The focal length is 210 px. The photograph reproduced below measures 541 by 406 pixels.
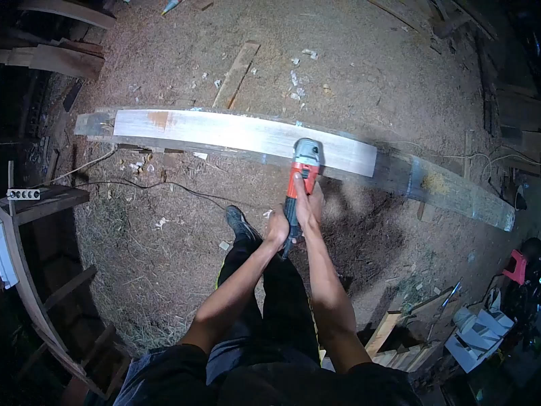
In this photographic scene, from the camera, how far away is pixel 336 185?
1.125 metres

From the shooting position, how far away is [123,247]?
118.5cm

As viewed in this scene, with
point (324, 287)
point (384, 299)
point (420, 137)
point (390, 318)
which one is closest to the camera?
point (324, 287)

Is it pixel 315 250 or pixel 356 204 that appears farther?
pixel 356 204

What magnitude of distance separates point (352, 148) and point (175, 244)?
1.133 metres

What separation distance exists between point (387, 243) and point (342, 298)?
101.5 centimetres

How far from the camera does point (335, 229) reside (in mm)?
1167

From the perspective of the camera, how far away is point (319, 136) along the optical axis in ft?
1.790

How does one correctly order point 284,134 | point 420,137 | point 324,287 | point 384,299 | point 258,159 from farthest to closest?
point 384,299, point 420,137, point 258,159, point 284,134, point 324,287

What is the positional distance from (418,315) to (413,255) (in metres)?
0.752

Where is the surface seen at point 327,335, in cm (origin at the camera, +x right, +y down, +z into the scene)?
(11.7, 27.3, 35.8)

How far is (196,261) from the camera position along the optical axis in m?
1.216

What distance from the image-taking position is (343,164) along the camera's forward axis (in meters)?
0.557

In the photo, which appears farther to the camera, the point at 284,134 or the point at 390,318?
the point at 390,318

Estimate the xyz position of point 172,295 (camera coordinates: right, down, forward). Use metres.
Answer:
(-0.692, 0.651, 1.255)

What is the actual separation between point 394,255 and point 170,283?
1.540 m

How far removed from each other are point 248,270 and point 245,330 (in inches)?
7.58

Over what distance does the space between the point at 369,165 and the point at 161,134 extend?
63.6cm

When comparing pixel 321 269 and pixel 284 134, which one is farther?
pixel 284 134

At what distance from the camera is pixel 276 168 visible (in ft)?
3.626

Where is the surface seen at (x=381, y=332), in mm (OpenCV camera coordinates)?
(615, 717, 870)

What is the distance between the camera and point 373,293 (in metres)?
1.269

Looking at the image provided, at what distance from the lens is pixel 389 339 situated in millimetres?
1418
